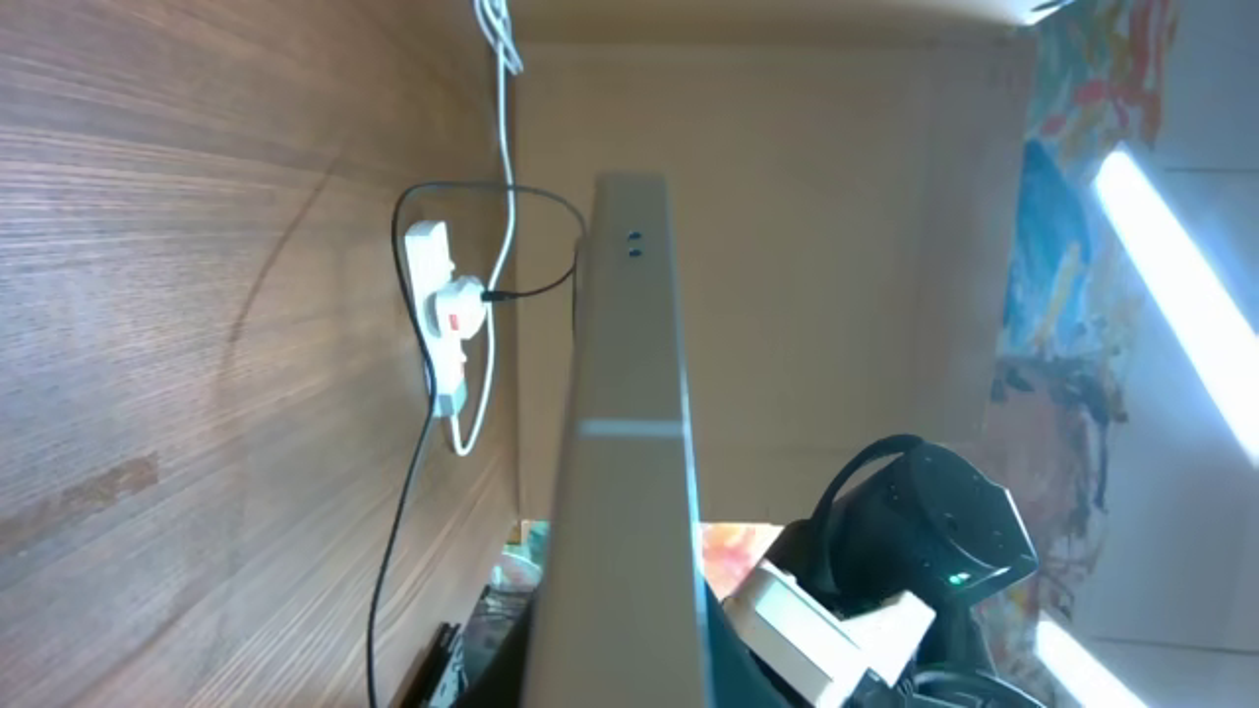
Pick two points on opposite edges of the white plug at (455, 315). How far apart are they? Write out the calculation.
Physical size ≈ 6.1 cm
Edge pixels: (420, 322), (484, 310)
Size in pixels = √((484 - 420)² + (322 - 310)²) = 65 px
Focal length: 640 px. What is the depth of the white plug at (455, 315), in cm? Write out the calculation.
Depth = focal length · physical size / size in pixels = 640 · 6.1 / 65 = 60.1 cm
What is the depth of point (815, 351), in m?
1.04
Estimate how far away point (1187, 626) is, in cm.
275.3
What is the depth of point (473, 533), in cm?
83.4
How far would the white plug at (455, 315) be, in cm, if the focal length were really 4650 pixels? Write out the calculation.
Depth = focal length · physical size / size in pixels = 4650 · 6.1 / 65 = 436.4 cm
